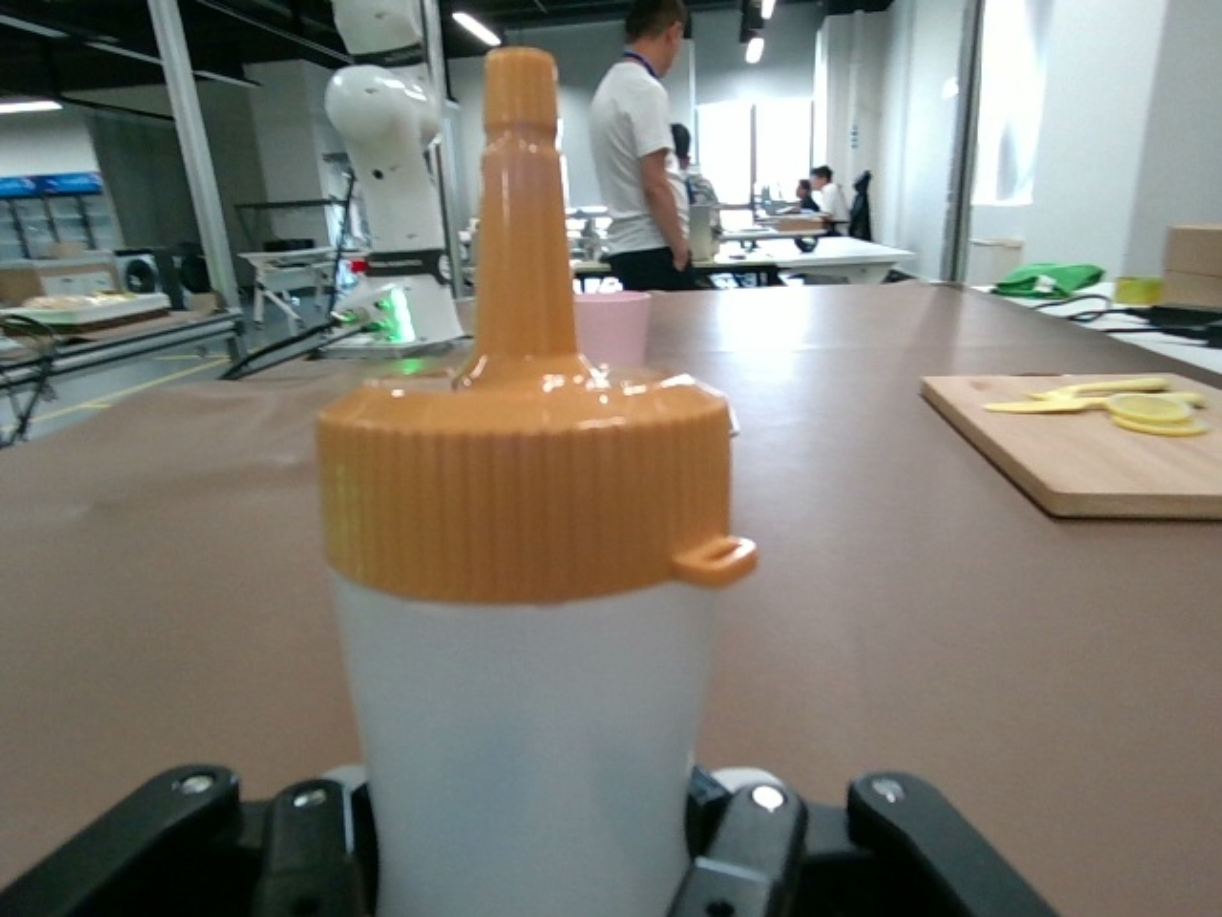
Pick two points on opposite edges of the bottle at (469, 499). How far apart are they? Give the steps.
True size ≈ 4.7 cm
Opposite edges: (323, 521), (731, 461)
Apparent size = √((731 − 323)² + (521 − 461)²) = 412 px
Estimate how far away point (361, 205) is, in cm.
111.2
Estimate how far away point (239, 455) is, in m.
0.646
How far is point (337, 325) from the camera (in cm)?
114.3
